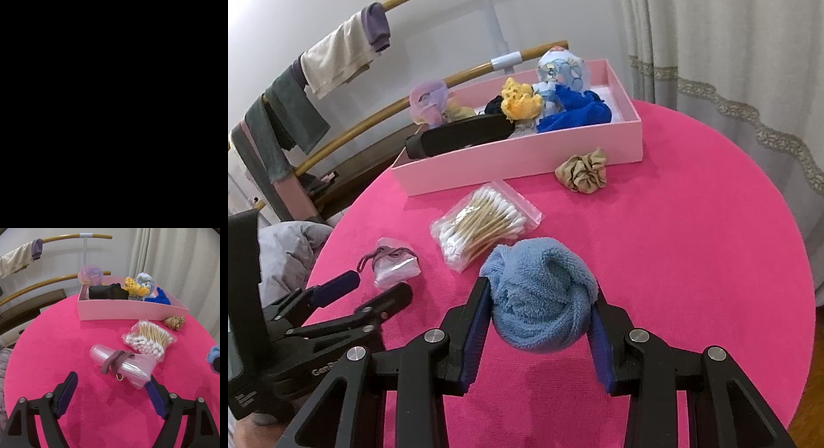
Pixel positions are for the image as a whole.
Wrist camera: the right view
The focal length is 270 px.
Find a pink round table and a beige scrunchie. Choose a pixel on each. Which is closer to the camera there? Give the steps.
Pink round table: pixel (690, 264), depth ≈ 17.2 cm
Beige scrunchie: pixel (582, 170), depth ≈ 23.2 cm
Depths: 17.2 < 23.2
Closer: pink round table
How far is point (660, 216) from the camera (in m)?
0.21
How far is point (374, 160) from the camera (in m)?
1.19
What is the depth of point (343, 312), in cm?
21.6
